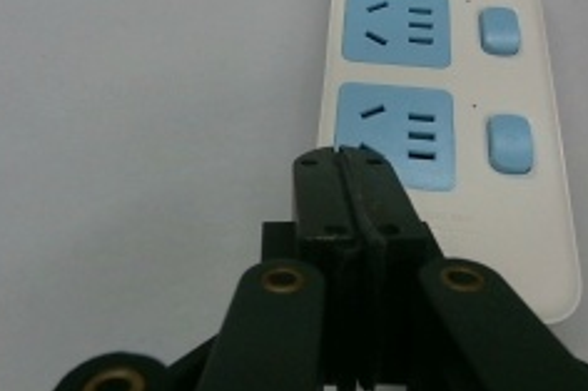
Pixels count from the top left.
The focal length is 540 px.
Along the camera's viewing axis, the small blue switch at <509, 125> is 16 centimeters out.
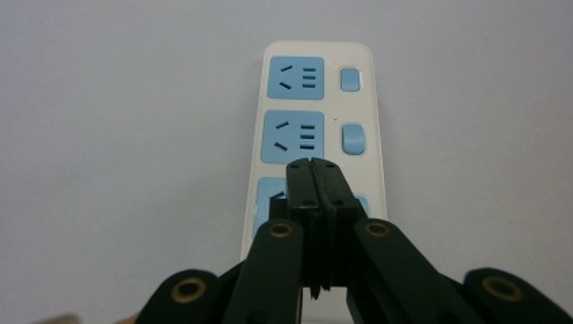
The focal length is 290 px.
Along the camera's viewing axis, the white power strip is 17 centimeters out.
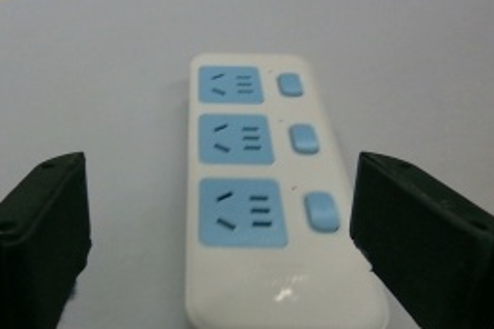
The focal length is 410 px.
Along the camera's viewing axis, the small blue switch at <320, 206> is 18 centimeters out.
